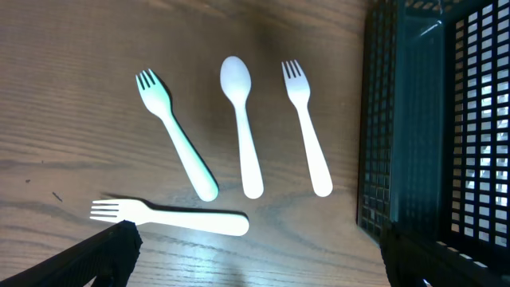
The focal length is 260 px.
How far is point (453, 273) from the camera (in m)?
0.060
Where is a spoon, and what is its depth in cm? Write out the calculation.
Pixel: (234, 74)
Edges: (232, 56), (250, 198)
Span in pixels = sqrt((250 - 232)^2 + (198 - 56)^2) = 143 px
Physical span: about 16.1 cm
Distance = focal length * physical span / span in pixels = 260 * 16.1 / 143 = 29.3 cm
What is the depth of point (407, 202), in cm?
30.2
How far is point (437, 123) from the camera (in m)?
0.309
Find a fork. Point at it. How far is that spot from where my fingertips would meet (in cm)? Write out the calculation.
Where the fingertips would meet: at (254, 235), depth: about 9.5 cm
Fork: at (296, 82), depth: about 29.3 cm
Forward = object depth - fingertip depth = 29.3 - 9.5 = 19.8 cm
Right of the fingertips: about 4.6 cm
Down from the fingertips: about -10.3 cm
Straight-line distance = sqrt(forward^2 + right^2 + down^2) = sqrt(19.8^2 + 4.6^2 + (-10.3)^2) = 22.8 cm
